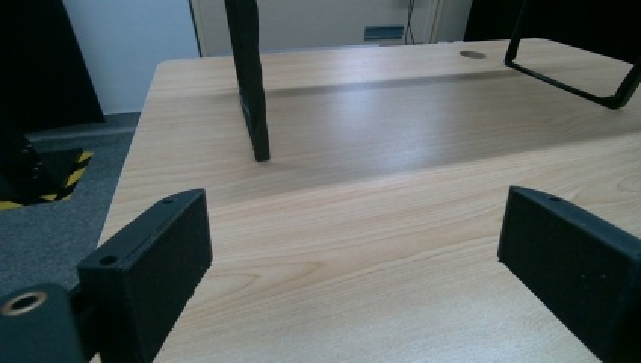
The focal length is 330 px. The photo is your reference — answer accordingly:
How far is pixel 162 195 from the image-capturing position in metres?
0.256

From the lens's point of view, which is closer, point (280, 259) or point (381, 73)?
point (280, 259)

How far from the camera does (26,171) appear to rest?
1.268 metres

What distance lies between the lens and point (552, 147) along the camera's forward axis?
340 mm

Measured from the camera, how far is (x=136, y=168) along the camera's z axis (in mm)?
287

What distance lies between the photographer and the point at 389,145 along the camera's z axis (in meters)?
0.333

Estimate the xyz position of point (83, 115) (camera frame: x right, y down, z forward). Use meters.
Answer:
(-1.193, -0.333, 1.640)

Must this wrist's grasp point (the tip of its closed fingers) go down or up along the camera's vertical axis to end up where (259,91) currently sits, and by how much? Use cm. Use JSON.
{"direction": "up", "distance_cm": 7.8}

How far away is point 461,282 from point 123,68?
70.94 inches

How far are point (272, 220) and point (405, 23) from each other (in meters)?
1.747

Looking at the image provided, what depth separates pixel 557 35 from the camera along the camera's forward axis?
138.1 cm

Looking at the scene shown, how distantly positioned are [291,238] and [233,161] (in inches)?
4.47

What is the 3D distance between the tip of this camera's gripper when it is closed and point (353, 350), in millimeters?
89

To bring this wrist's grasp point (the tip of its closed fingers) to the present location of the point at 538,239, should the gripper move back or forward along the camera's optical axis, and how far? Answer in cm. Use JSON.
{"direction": "back", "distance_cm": 2.9}

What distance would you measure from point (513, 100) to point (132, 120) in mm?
1963

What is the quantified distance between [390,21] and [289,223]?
1.700m

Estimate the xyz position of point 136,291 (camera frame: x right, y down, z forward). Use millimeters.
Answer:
(-34, 20, 60)

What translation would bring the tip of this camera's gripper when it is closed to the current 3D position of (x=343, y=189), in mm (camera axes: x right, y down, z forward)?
(9, -1, 156)

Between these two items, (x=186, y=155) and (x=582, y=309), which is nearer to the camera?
(x=582, y=309)

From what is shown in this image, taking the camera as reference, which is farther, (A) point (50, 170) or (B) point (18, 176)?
(A) point (50, 170)

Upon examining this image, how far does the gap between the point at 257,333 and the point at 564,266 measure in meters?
0.139

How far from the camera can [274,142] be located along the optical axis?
0.332m

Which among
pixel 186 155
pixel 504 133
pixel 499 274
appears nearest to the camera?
pixel 499 274

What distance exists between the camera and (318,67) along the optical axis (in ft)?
1.812

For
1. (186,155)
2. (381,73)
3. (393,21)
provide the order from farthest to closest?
(393,21) → (381,73) → (186,155)

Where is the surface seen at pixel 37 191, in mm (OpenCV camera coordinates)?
(-1132, 38, 1298)

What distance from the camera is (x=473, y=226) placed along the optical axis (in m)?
0.237
